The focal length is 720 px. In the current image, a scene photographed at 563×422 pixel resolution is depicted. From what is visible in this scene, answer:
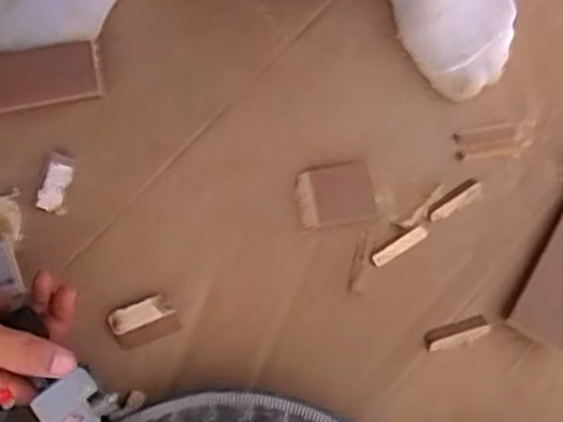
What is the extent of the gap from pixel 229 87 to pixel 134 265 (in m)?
0.17

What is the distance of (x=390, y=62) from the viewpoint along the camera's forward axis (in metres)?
0.62

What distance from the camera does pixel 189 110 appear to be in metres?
0.62

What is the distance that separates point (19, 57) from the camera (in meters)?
0.60

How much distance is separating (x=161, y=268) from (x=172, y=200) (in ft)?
0.19

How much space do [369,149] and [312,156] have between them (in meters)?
0.05

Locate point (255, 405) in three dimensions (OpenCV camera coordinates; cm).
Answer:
(-1.9, 13.7, 50.8)

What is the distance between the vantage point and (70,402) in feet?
1.59

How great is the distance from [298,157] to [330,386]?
0.19 meters

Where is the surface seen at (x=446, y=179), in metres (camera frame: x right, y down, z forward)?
(0.135, -0.026, 0.594)

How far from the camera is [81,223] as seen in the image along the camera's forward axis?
0.59m

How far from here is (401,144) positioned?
0.60 m

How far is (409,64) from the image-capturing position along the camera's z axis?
0.62 meters

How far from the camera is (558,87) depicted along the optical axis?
0.61 m

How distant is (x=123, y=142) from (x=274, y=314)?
195 millimetres

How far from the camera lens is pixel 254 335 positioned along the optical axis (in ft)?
1.86

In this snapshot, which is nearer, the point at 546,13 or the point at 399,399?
the point at 399,399

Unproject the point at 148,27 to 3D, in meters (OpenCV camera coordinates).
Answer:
(-0.118, -0.163, 0.636)

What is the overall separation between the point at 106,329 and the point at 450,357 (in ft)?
0.89

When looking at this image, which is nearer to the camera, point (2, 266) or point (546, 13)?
point (2, 266)

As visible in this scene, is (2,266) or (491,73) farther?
(491,73)
